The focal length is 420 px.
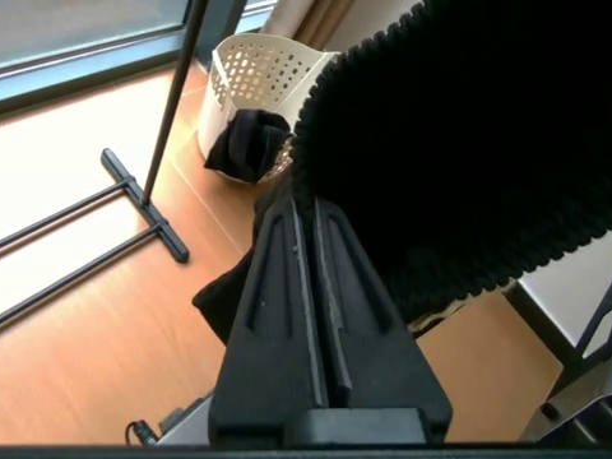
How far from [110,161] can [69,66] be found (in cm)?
33.8

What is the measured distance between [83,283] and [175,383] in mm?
338

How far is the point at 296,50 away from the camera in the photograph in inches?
52.60

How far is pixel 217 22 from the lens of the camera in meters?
1.442

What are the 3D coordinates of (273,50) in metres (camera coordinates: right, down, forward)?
(-0.106, -0.581, 1.345)

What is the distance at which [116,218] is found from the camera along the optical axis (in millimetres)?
1100

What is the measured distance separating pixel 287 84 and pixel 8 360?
3.697ft

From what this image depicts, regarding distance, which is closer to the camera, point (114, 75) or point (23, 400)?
point (23, 400)

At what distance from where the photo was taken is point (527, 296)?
172.3cm

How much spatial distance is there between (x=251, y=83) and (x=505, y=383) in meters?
1.405

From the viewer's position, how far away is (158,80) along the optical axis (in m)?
1.388

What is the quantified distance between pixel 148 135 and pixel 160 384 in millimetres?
741

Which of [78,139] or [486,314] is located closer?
[78,139]

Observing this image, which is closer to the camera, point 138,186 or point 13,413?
point 13,413

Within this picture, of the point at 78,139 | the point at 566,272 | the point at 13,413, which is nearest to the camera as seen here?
the point at 13,413

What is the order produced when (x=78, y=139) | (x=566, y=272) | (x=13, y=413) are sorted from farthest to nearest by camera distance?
(x=566, y=272), (x=78, y=139), (x=13, y=413)

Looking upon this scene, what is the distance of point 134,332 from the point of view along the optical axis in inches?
39.66

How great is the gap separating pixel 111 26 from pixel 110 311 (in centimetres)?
89.1

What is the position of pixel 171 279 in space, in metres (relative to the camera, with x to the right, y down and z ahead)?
(-0.367, 0.139, 1.112)

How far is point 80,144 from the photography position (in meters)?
1.145

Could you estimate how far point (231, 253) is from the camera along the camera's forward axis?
4.053 ft

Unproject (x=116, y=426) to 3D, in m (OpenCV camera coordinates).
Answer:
(-0.429, 0.448, 0.906)

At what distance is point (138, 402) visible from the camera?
949mm
